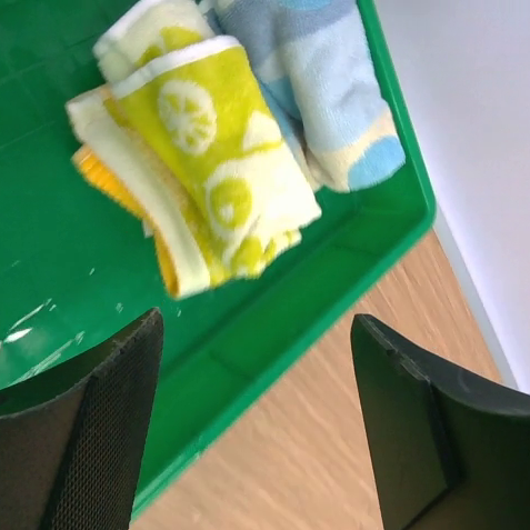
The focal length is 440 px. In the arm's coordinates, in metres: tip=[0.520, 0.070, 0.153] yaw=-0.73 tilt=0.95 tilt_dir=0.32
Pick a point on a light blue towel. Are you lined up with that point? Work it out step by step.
Light blue towel: at (306, 45)
Going straight down, the gripper lands at: (134, 283)
Gap right in the image ≈ 0.065 m
Gap up in the image ≈ 0.125 m
Image right, in the arm's axes = (cos(yaw), sin(yaw)) = (cos(-0.73), sin(-0.73)) = (0.745, -0.667)
Image up, in the arm's axes = (-sin(yaw), cos(yaw)) = (0.667, 0.745)
Move = gap right × image right + gap up × image up = 0.065 × (0.745, -0.667) + 0.125 × (0.667, 0.745) = (0.132, 0.050) m
Target = tip + move = (0.520, 0.070) + (0.132, 0.050) = (0.652, 0.120) m
Length of the move = √(0.132² + 0.050²) = 0.141 m
Lined up (within 0.02 m)? 0.141 ≥ 0.02, so no
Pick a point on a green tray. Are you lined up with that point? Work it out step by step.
Green tray: at (33, 267)
Going straight down, the gripper lands at: (134, 283)
Gap right in the image ≈ -0.052 m
Gap up in the image ≈ 0.011 m
Image right, in the arm's axes = (cos(yaw), sin(yaw)) = (cos(-0.73), sin(-0.73)) = (0.745, -0.667)
Image up, in the arm's axes = (-sin(yaw), cos(yaw)) = (0.667, 0.745)
Move = gap right × image right + gap up × image up = -0.052 × (0.745, -0.667) + 0.011 × (0.667, 0.745) = (-0.031, 0.043) m
Target = tip + move = (0.520, 0.070) + (-0.031, 0.043) = (0.489, 0.113) m
Length of the move = √((-0.031)² + 0.043²) = 0.053 m
Lined up (within 0.02 m)? 0.053 ≥ 0.02, so no
